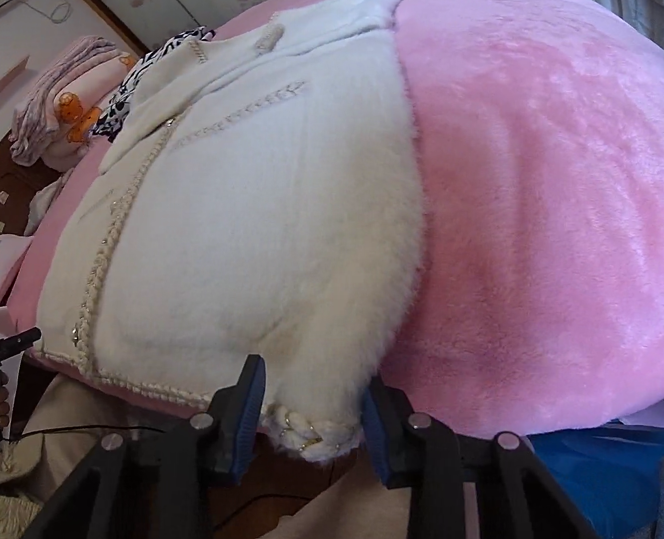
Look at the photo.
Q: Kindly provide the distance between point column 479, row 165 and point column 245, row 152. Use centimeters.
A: 13.8
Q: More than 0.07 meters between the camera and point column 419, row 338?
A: yes
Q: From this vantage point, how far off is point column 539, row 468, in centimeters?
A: 5.1
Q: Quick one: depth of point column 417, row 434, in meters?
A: 0.070
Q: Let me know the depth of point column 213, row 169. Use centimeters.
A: 18.7
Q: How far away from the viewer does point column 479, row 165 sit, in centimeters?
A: 11.5
